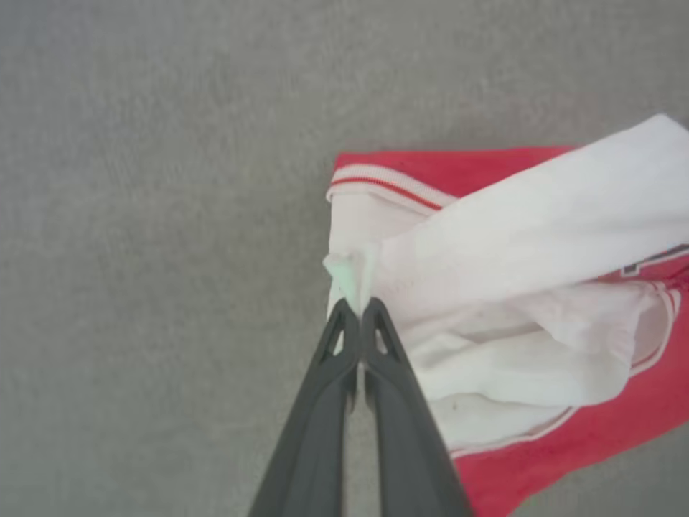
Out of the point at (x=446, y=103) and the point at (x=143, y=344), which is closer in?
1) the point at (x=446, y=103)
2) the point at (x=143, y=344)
1) the point at (x=446, y=103)
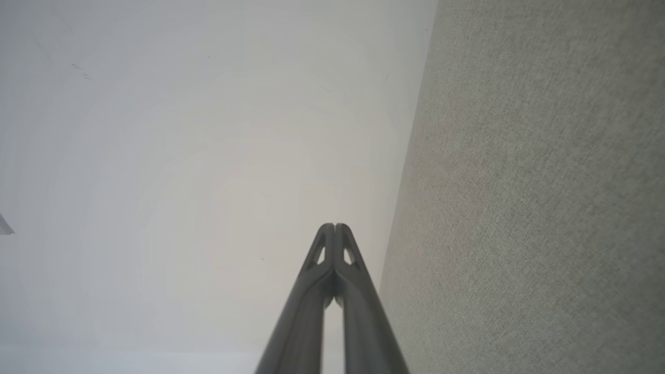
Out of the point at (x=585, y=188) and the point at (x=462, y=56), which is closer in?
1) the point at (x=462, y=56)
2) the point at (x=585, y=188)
2) the point at (x=585, y=188)
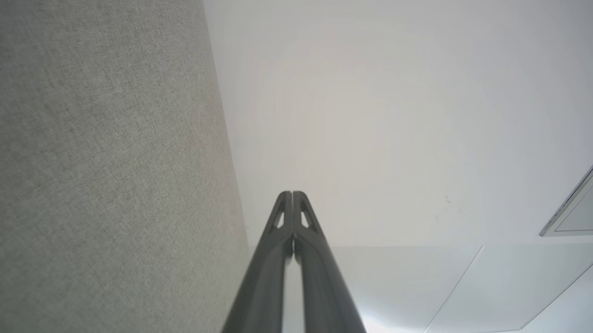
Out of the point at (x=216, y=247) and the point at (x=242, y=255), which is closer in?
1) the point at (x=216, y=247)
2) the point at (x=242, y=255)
1) the point at (x=216, y=247)
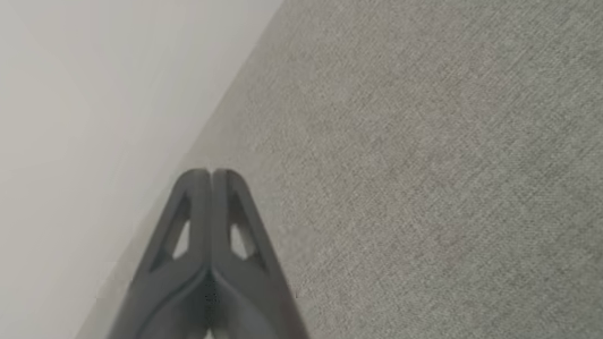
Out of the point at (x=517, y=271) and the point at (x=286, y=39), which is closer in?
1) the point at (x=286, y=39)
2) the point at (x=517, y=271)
2) the point at (x=517, y=271)
